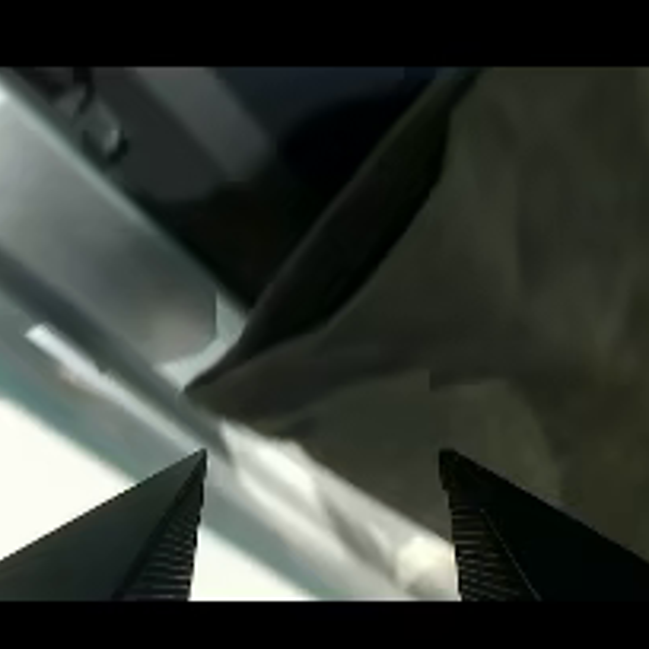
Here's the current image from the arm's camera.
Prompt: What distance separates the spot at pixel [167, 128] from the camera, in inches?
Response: About 7.5 inches.

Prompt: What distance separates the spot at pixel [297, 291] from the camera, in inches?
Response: About 7.2 inches.

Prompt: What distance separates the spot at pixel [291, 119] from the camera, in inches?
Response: About 7.7 inches.

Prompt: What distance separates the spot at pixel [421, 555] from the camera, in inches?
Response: About 11.1 inches.

